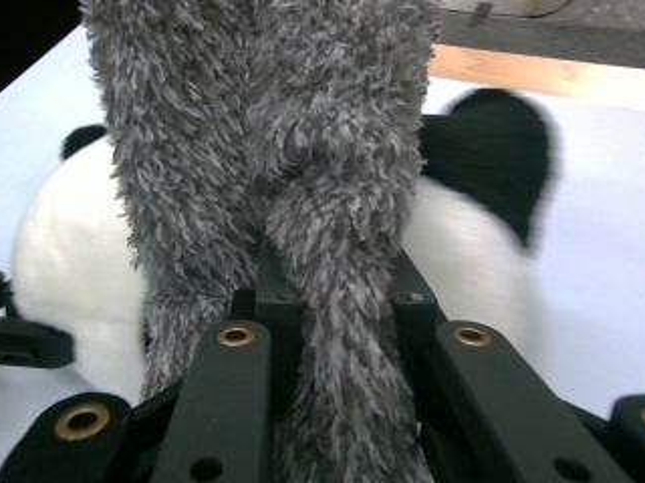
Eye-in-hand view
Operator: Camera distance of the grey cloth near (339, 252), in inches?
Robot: 3.1 in.
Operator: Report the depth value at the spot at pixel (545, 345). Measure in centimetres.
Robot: 22.7 cm.
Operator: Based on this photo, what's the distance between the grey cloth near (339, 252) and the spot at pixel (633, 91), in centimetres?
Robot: 35.6 cm.
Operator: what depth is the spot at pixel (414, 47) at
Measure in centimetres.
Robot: 8.3 cm.
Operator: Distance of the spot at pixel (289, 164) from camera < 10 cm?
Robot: Yep.
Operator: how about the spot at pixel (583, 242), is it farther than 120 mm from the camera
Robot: Yep.
